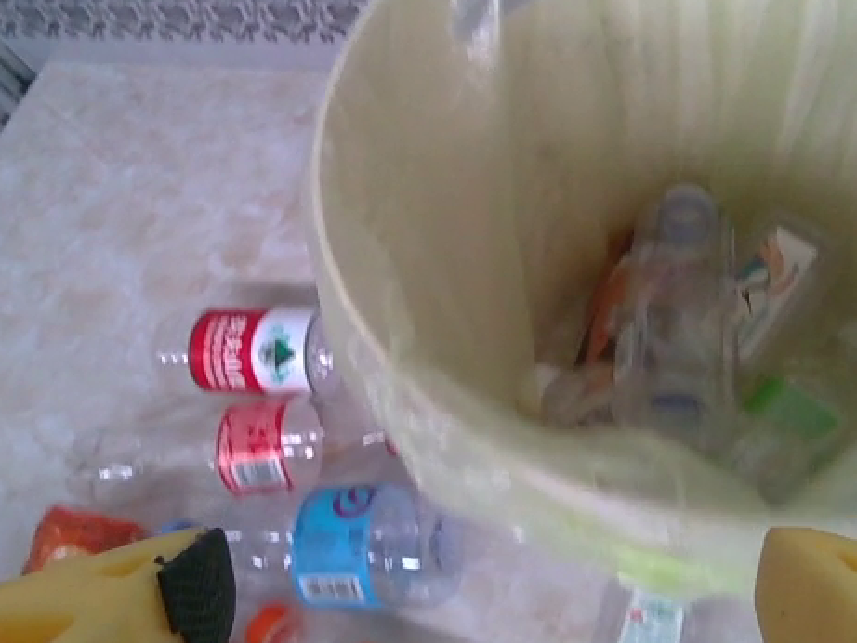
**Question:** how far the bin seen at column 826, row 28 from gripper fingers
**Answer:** ~0.314 meters

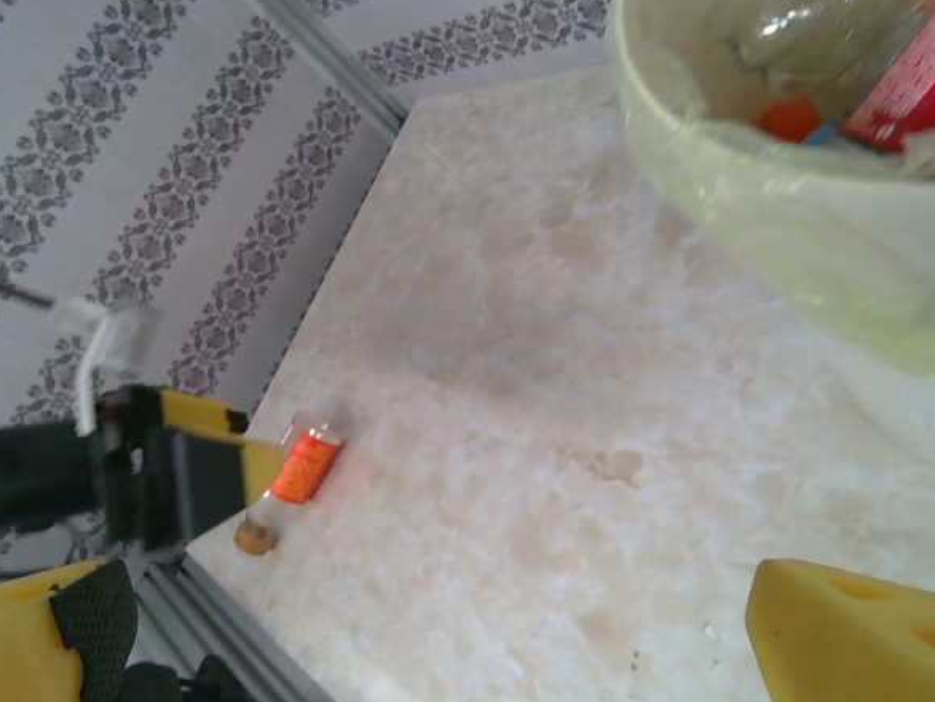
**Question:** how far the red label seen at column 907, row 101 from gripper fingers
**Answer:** ~0.204 meters

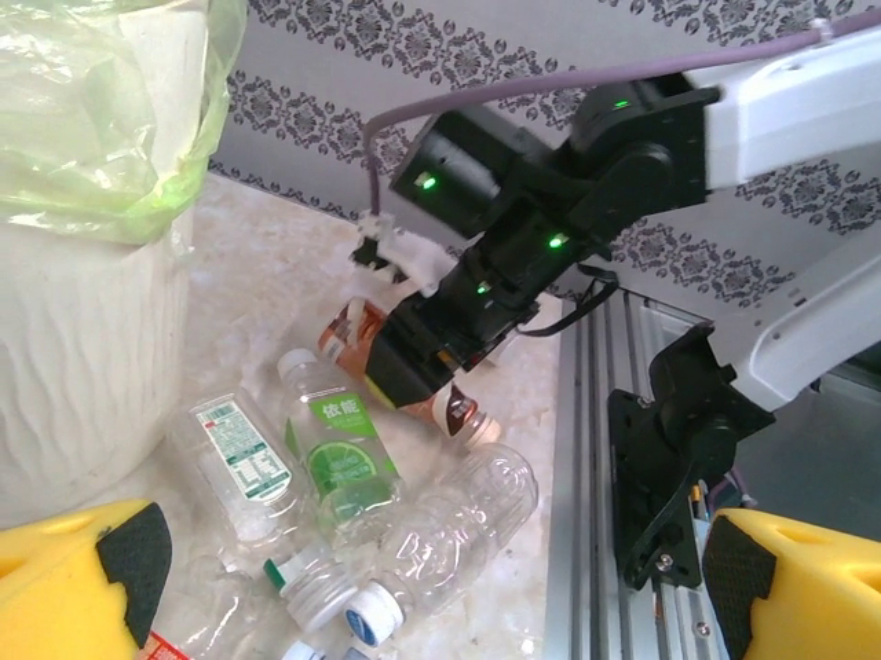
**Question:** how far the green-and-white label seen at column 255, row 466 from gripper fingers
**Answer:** ~0.274 meters

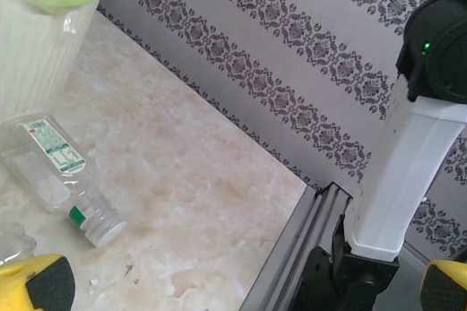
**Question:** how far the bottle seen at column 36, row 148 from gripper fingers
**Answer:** ~0.353 meters

